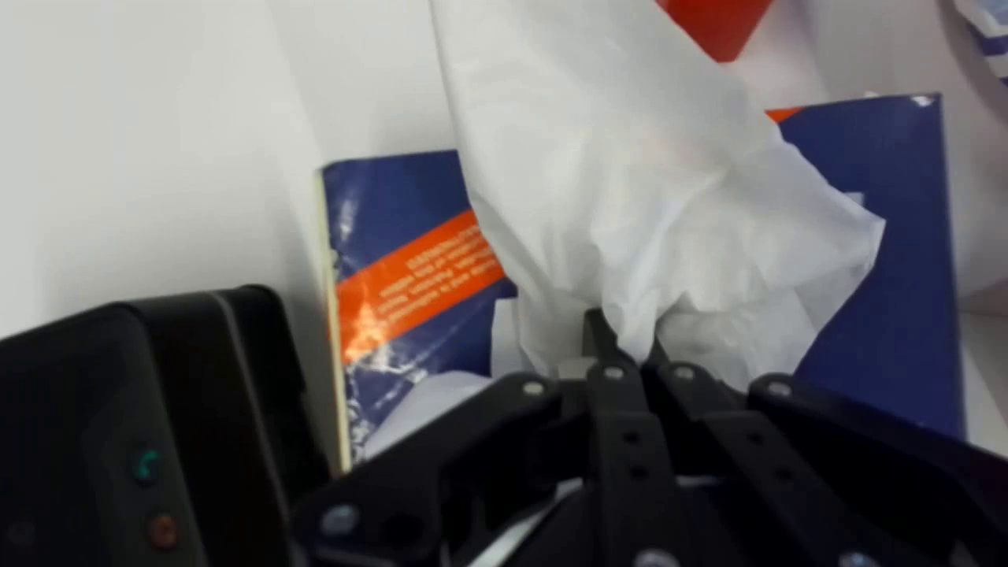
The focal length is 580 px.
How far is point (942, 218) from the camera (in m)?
0.150
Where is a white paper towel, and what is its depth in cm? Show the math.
Position in the image: (656, 211)
Endpoints: (468, 187), (831, 187)
Span in the image = 831 - 468 = 363 px
Physical span ≈ 9.5 cm
Depth = focal length * physical span / span in the image = 580 * 9.5 / 363 = 15.2 cm
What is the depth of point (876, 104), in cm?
15.0
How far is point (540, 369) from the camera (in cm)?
16.4
